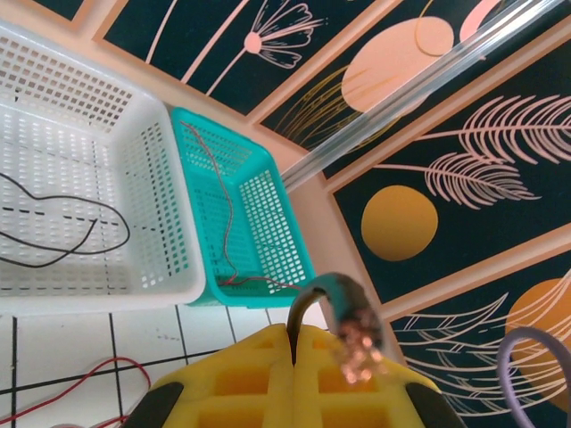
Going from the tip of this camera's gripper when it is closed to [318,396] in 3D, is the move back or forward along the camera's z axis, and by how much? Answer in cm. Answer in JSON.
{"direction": "back", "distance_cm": 3.4}

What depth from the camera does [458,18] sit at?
2.269 feet

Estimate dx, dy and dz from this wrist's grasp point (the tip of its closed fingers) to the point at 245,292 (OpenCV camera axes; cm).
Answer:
(-7.0, 10.5, 54.4)

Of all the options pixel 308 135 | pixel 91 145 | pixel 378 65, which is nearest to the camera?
pixel 91 145

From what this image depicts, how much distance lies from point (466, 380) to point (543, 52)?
2.176 ft

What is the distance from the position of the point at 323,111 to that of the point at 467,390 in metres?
0.66

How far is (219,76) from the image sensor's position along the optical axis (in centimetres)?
64.2

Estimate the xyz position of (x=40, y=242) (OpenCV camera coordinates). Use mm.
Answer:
(-286, 32, 411)

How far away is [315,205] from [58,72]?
650mm

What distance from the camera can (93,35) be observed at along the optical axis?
507 mm

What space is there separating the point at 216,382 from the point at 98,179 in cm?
52.7

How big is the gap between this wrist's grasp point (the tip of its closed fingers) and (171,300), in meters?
0.33

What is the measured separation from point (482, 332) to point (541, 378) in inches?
4.37

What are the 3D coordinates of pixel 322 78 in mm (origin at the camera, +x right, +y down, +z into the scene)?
(80, -284, 728)

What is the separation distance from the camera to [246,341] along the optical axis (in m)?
0.08

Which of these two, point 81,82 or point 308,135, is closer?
point 81,82

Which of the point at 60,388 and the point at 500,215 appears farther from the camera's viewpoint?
the point at 500,215

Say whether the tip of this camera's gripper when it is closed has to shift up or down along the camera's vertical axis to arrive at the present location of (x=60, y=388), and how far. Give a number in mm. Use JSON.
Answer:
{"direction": "down", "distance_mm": 143}

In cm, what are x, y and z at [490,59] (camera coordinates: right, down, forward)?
(44.0, -33.4, 74.4)

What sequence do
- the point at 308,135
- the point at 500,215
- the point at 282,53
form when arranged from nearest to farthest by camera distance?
the point at 282,53 < the point at 500,215 < the point at 308,135

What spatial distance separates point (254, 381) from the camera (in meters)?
0.07

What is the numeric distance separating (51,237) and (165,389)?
1.464 ft

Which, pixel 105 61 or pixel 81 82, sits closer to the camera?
pixel 81 82

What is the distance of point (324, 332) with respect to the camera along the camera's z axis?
3.44 inches

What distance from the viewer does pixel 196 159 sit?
0.69m

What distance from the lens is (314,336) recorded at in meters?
0.08

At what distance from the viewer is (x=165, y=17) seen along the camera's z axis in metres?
0.52
